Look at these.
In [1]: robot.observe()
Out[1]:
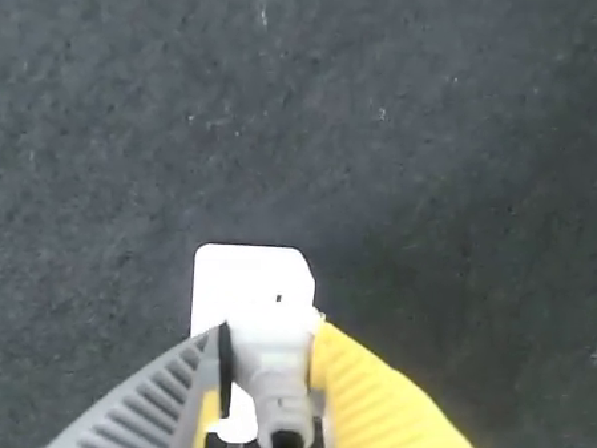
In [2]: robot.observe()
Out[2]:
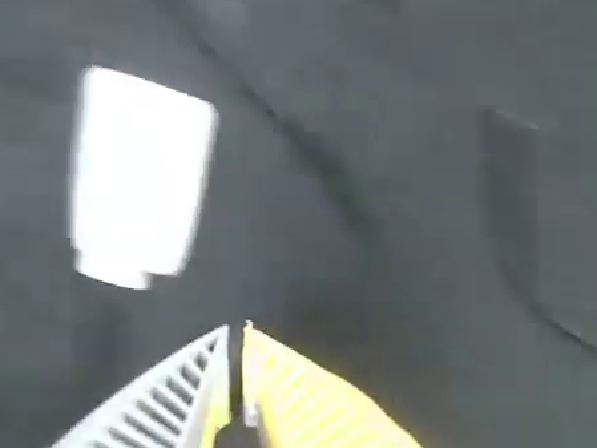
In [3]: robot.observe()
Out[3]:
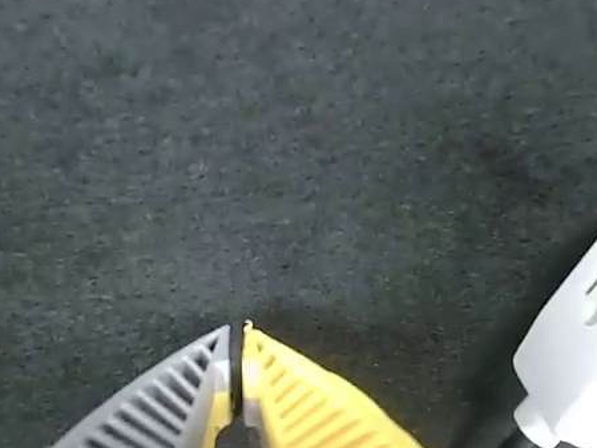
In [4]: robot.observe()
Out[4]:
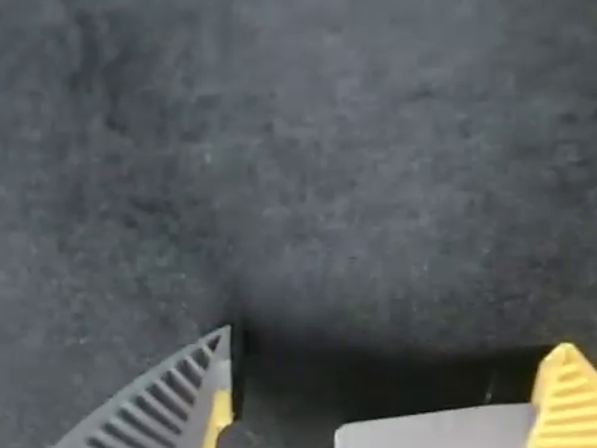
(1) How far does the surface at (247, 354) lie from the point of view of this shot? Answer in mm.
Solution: 118 mm
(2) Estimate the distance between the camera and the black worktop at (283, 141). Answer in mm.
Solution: 93 mm
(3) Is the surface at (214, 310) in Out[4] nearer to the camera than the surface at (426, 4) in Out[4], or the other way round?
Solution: the surface at (426, 4) in Out[4]
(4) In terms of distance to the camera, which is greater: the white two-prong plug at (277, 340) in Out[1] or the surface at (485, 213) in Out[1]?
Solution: the surface at (485, 213) in Out[1]
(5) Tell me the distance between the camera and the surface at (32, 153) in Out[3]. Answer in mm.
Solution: 125 mm
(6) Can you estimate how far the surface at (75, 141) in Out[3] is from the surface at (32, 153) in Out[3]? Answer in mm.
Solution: 9 mm
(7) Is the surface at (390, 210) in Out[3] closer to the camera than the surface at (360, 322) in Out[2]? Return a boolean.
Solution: true
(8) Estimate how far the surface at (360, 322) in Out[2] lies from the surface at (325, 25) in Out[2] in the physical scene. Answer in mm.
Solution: 103 mm
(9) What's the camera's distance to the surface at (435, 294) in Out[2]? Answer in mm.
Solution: 230 mm
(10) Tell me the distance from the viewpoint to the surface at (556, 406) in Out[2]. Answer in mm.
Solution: 261 mm
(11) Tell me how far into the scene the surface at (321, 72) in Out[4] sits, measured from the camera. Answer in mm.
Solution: 87 mm
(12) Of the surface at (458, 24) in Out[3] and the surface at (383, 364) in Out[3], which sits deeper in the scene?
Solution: the surface at (383, 364) in Out[3]
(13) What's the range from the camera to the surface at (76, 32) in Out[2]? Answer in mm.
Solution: 172 mm
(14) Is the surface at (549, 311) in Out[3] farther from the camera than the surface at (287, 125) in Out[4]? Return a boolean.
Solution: true
